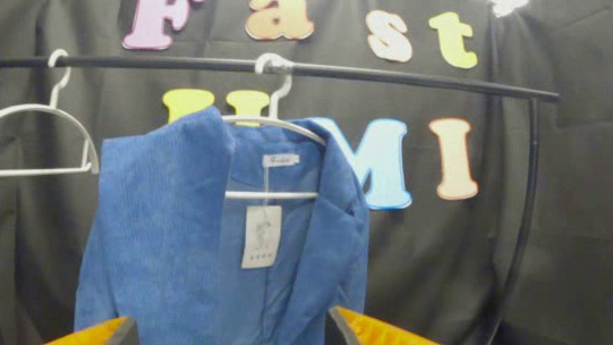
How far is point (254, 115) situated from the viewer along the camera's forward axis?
1.096 m

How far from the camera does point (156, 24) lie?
1.077m

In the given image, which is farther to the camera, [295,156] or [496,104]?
[496,104]

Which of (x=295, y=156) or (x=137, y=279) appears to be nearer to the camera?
(x=137, y=279)

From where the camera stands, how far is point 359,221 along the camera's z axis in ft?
1.610

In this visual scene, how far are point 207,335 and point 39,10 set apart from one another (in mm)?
1350

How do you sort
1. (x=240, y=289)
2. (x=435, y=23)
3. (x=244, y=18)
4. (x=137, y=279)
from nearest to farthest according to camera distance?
(x=137, y=279) < (x=240, y=289) < (x=244, y=18) < (x=435, y=23)

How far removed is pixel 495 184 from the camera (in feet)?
4.029

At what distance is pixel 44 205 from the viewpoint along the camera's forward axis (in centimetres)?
87.0

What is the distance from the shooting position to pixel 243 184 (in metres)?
0.424

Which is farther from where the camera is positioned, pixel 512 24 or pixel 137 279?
pixel 512 24

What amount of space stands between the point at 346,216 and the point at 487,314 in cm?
112.7

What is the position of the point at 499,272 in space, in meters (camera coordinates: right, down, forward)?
(0.730, 0.427, 1.159)

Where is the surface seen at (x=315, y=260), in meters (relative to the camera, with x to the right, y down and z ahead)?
(0.015, 0.129, 0.459)

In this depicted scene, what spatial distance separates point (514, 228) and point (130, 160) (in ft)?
4.172

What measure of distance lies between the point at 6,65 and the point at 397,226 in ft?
3.615

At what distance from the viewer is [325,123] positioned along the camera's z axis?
1.095 metres

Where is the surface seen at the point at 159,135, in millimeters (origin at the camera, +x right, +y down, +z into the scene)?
(-138, -38, 319)

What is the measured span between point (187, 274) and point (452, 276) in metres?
1.102

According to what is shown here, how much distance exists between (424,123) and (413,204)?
0.308 metres

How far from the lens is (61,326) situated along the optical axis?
2.862 feet

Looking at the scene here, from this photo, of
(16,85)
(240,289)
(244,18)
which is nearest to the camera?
(240,289)

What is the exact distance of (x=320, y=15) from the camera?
119.3 centimetres
